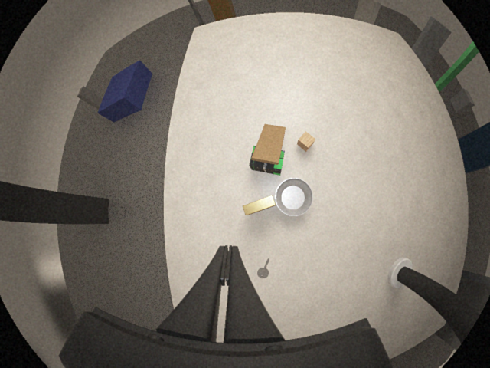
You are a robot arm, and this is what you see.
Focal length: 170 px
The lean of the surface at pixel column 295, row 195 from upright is 90 deg.
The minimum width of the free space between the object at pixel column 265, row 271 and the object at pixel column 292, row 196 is 11.5 cm.
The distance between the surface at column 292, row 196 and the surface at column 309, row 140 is 13.6 cm.
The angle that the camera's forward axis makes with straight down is 13 deg.
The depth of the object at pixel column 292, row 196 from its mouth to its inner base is 2.4 cm.
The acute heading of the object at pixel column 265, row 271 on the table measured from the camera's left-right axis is 62 deg.
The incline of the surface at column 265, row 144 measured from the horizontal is 30 deg.
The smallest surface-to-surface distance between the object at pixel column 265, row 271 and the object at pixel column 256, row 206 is 11.4 cm.
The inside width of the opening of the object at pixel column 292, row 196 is 8.0 cm.
